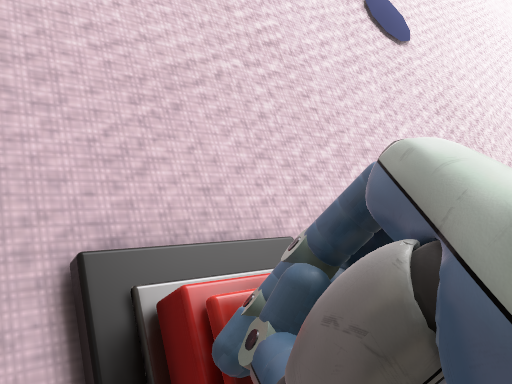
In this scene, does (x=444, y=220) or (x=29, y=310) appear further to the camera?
(x=29, y=310)

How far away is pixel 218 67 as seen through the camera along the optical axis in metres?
0.255

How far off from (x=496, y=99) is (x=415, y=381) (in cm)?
52.8

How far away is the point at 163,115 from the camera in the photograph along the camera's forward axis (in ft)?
0.705

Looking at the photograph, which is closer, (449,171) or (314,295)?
(449,171)

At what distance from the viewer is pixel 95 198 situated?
0.574 ft

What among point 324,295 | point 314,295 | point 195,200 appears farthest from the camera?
point 195,200

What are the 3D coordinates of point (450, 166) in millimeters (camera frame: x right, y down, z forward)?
(38, -5, 88)

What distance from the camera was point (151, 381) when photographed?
0.142 m

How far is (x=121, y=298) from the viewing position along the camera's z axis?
15.2cm

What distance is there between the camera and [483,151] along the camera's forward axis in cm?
42.3

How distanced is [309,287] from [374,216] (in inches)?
1.08

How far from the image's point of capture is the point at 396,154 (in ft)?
0.351

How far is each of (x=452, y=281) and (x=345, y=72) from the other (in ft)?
0.967

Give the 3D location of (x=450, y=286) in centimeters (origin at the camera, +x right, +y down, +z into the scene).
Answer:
(2.8, 1.4, 6.5)

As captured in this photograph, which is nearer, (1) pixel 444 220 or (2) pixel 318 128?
(1) pixel 444 220

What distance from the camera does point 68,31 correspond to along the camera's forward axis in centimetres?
20.5

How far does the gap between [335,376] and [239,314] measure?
5.4 centimetres

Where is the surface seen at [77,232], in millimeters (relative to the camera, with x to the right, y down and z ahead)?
(-65, 15, 165)

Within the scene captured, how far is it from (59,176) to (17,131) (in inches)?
0.89

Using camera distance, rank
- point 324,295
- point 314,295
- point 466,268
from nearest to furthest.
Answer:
1. point 466,268
2. point 324,295
3. point 314,295

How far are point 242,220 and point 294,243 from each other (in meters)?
0.083

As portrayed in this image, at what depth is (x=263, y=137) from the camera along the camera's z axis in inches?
9.82
